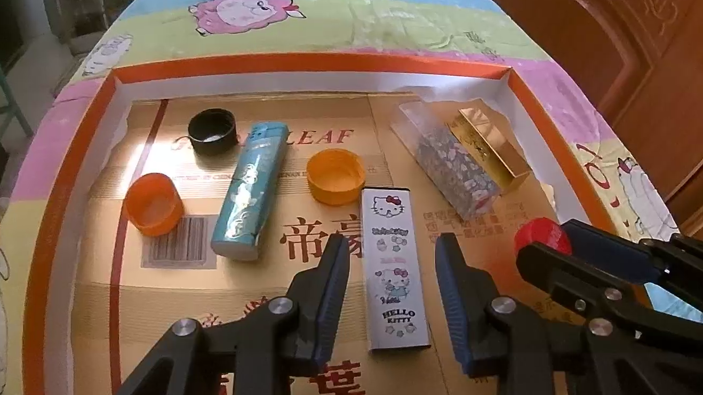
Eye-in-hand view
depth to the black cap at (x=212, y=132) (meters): 0.17
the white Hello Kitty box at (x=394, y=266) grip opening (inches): 1
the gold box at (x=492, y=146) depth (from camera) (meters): 0.19
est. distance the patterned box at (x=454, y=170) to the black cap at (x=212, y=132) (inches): 6
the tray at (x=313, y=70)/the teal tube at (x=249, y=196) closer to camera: teal tube
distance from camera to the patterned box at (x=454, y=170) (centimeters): 17
